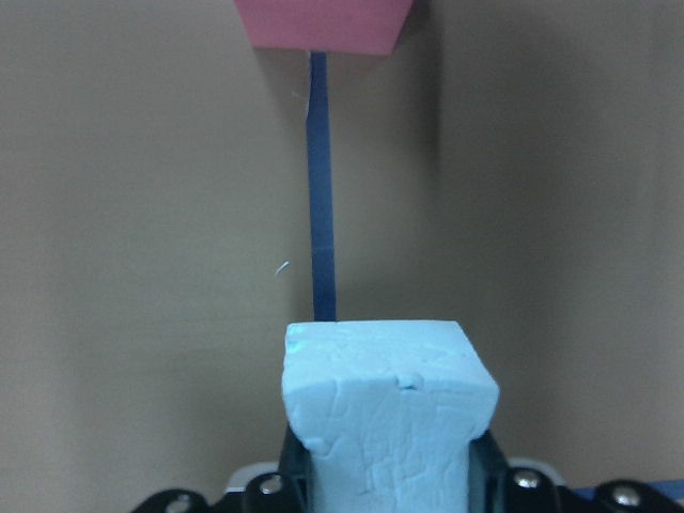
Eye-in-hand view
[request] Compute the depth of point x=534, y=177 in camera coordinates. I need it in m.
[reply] 0.220 m
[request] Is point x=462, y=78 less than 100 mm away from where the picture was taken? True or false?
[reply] False
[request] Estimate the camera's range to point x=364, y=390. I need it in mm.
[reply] 129 mm
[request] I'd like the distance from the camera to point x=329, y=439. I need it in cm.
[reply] 13.0 cm
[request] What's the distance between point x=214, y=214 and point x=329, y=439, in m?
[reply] 0.119 m
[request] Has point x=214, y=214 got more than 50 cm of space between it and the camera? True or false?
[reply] False
